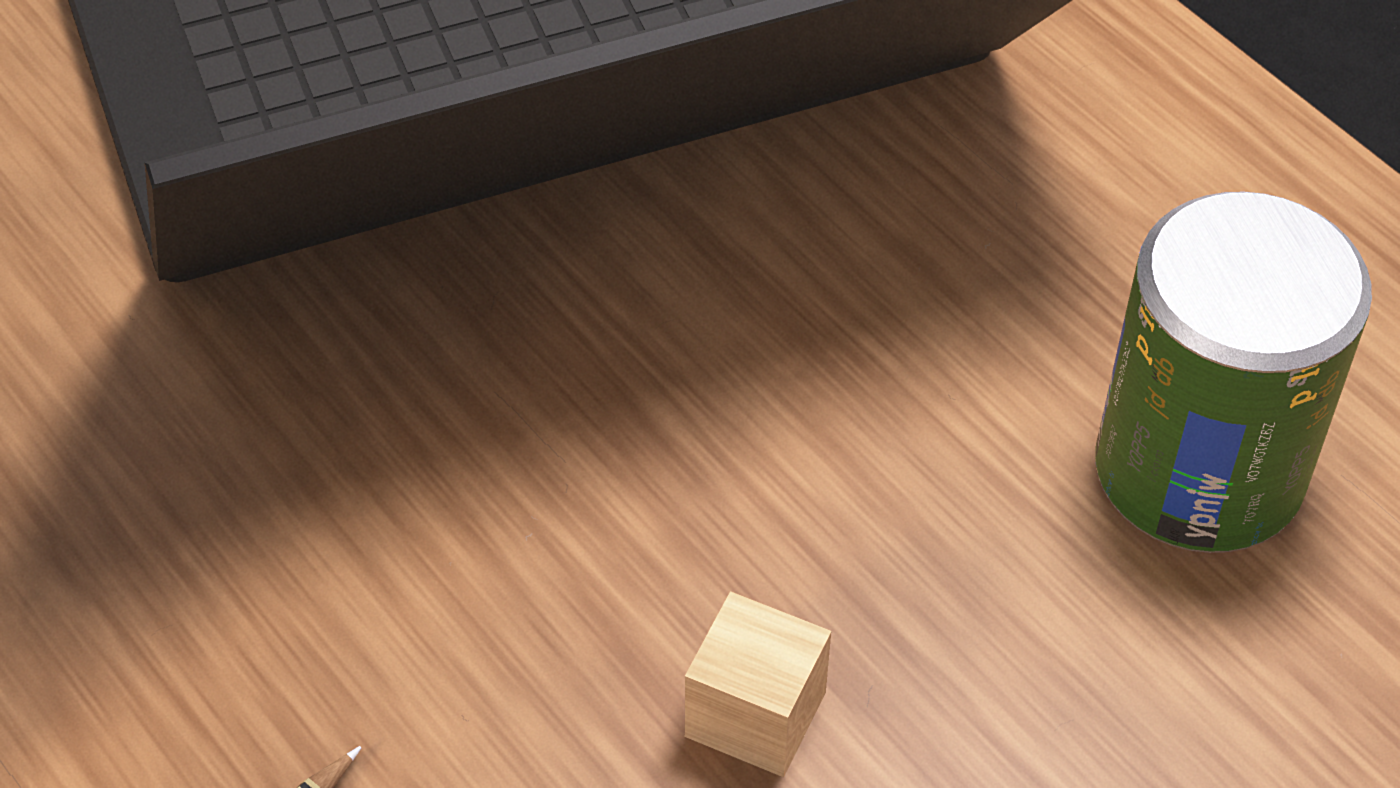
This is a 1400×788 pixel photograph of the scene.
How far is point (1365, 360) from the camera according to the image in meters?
0.905

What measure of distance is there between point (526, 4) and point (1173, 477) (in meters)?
0.339

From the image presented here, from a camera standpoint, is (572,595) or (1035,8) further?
(1035,8)

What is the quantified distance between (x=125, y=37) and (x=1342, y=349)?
493 mm

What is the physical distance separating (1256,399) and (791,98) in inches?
9.66

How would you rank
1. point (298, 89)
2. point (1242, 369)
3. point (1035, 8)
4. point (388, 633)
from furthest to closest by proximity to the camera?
point (298, 89)
point (1035, 8)
point (388, 633)
point (1242, 369)

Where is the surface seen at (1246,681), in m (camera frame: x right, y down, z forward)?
(0.181, 0.095, 0.824)

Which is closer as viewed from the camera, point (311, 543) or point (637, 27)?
point (311, 543)

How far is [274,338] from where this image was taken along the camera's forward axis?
0.909 meters

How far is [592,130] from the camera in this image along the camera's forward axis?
0.867 m

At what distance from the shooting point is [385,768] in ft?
2.633

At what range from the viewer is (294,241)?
92.1 cm

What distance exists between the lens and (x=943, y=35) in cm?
89.9

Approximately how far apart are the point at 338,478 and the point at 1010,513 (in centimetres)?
23.5

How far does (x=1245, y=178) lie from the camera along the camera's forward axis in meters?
0.958

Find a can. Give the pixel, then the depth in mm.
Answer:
(1229, 369), 771 mm

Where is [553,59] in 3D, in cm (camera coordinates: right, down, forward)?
(-4.3, -9.9, 73.7)

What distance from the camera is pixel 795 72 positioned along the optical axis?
0.877 metres
